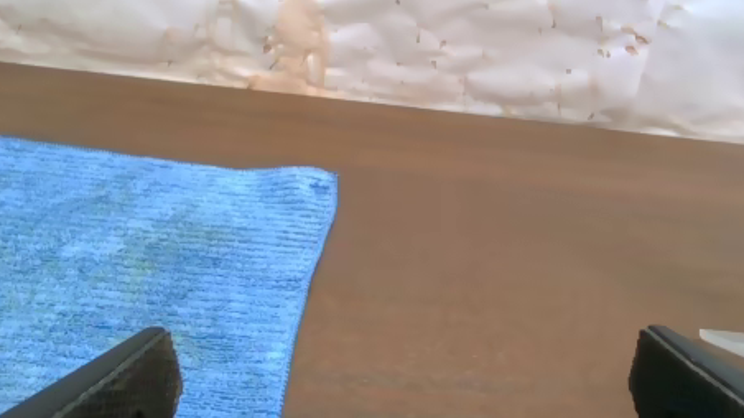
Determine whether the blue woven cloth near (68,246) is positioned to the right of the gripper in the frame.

No.

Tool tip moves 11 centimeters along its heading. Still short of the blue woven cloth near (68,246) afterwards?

Yes.

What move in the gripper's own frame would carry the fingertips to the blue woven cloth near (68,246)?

Left 22.9 centimeters / down 13.2 centimeters / forward 20.5 centimeters.

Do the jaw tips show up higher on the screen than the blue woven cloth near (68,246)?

No.

